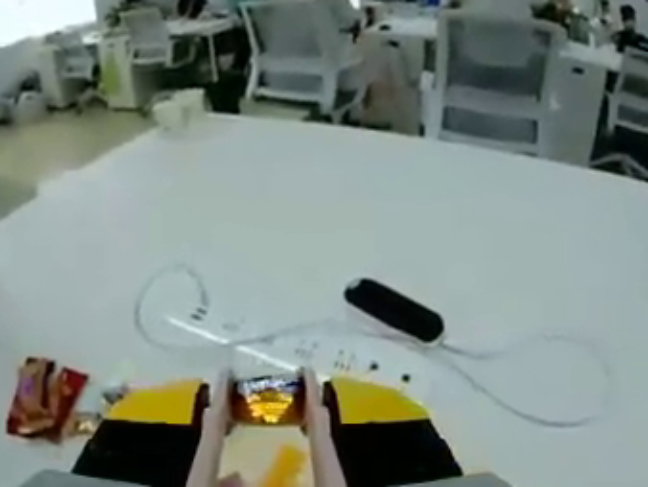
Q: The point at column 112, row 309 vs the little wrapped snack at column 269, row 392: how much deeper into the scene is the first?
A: ~0.32 metres
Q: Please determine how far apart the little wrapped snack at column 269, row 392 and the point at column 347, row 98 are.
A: ~1.98 metres
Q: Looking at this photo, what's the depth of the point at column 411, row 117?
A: ~2.42 metres
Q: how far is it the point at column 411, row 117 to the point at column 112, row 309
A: ~2.31 metres
